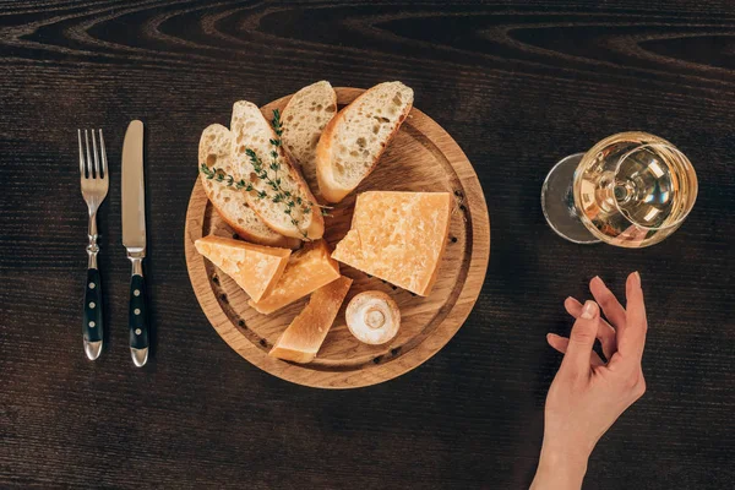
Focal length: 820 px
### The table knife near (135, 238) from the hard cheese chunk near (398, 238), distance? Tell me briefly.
Around 244mm, point to point.

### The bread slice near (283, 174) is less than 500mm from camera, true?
nope

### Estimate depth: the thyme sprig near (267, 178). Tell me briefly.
687mm or so.

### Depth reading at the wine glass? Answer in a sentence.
Its depth is about 693mm.

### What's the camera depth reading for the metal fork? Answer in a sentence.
It's roughly 747mm from the lens.

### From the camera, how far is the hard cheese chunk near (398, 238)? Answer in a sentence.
I'd estimate 682mm.

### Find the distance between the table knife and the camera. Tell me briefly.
740mm from the camera.

